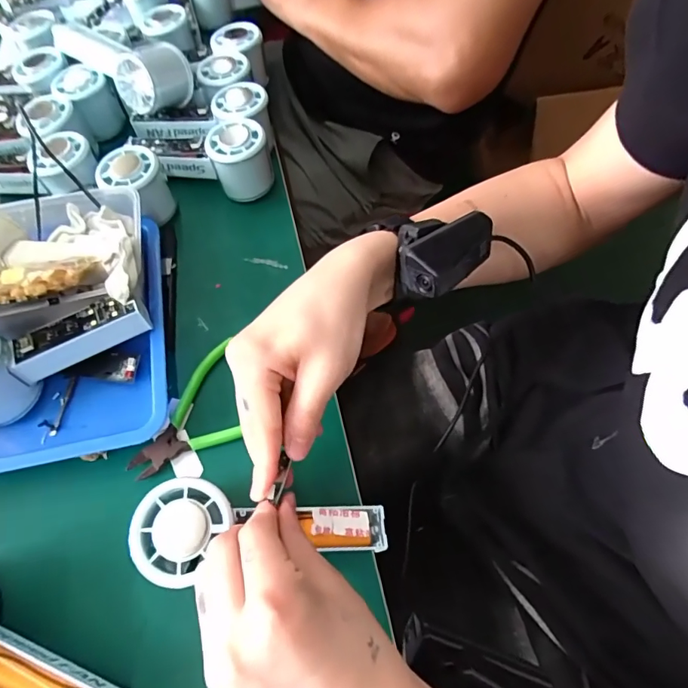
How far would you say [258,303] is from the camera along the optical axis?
407 mm

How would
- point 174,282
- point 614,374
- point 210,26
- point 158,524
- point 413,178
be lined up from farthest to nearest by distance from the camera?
point 413,178
point 210,26
point 174,282
point 614,374
point 158,524

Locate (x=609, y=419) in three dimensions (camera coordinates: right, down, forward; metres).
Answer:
(0.185, 0.052, 0.346)

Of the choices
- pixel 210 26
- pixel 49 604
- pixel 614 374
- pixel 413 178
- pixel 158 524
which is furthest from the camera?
pixel 413 178

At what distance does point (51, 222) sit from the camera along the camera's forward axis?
0.384 m

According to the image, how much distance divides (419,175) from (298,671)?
68.6 centimetres

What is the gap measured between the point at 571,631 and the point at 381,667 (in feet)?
0.620

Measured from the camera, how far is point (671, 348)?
26.4 cm

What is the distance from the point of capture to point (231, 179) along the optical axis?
42.1 centimetres

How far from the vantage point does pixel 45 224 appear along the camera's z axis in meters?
0.383

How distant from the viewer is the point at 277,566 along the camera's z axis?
20.3cm

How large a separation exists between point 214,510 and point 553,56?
3.925 feet

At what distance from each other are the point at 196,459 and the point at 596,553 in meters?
0.282

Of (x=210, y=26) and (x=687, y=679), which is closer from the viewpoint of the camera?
(x=687, y=679)

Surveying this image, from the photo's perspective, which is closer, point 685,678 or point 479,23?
point 685,678

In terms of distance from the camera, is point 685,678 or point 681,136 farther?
point 685,678

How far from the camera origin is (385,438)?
1.379 ft

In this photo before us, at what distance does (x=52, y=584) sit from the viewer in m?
0.290

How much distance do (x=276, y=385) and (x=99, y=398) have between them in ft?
0.583

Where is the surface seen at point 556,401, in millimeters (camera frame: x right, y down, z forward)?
(161, 44, 371)

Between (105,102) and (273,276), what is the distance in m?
0.290

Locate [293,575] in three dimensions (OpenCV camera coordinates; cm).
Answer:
(-2.4, 10.2, 20.2)

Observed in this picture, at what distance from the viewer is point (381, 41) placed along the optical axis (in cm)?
44.9
